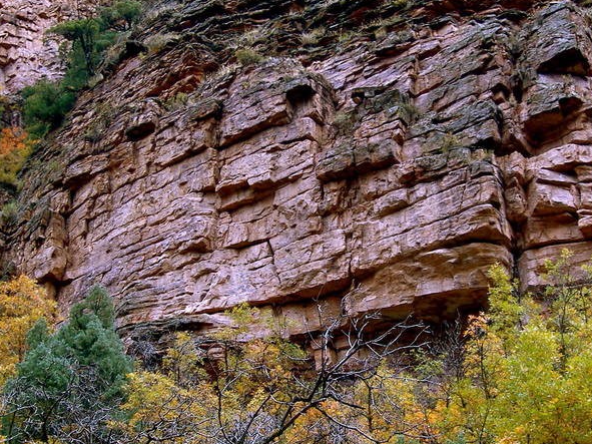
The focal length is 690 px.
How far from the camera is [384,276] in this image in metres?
21.3

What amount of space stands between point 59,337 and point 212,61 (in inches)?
747

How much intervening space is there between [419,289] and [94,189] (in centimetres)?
1692

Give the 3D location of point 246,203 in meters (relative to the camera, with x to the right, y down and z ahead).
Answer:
(-1.81, -0.67, 25.84)

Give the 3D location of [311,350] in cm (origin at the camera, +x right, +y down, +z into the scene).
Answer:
(50, 418, 2266)

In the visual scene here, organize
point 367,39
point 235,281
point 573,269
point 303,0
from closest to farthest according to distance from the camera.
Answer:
point 573,269 → point 235,281 → point 367,39 → point 303,0

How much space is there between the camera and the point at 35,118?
42531 millimetres

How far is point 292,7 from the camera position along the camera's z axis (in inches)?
1419

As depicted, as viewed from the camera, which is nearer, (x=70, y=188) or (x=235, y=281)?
(x=235, y=281)

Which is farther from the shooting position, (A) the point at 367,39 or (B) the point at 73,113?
(B) the point at 73,113

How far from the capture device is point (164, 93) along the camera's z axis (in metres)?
33.8

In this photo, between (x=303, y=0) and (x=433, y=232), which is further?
(x=303, y=0)

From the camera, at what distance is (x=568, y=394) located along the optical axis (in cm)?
1214

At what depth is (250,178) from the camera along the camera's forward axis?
2555 centimetres

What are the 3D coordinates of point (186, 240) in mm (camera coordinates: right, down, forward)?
(-3989, 659, 25694)

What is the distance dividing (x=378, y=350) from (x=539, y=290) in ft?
17.8

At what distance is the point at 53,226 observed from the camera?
1228 inches

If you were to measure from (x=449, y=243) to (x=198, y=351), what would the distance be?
8.44 m

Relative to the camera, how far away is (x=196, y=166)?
90.6 ft

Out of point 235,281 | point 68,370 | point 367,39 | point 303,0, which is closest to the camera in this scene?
point 68,370

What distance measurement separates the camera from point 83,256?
29.8 metres

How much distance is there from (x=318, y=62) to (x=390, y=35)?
137 inches

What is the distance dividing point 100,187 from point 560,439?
23719 millimetres
